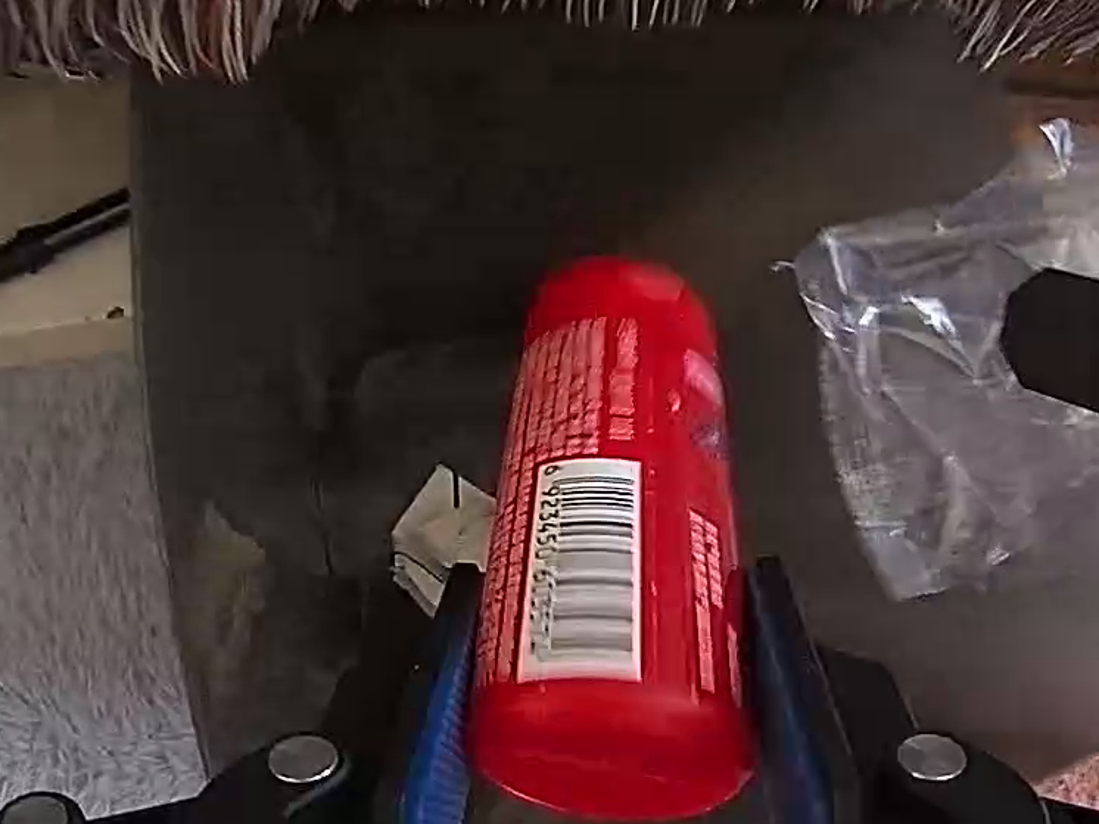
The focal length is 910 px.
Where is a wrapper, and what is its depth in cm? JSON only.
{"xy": [973, 369], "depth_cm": 14.8}
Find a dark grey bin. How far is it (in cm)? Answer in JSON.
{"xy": [355, 238], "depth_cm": 14.9}
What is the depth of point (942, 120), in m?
0.194
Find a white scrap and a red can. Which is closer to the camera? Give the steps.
White scrap: pixel (444, 522), depth: about 14.3 cm
Red can: pixel (610, 531), depth: about 10.8 cm
Comparison: 10.8 < 14.3
Answer: red can
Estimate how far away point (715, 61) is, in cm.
17.8
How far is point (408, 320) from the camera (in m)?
0.149
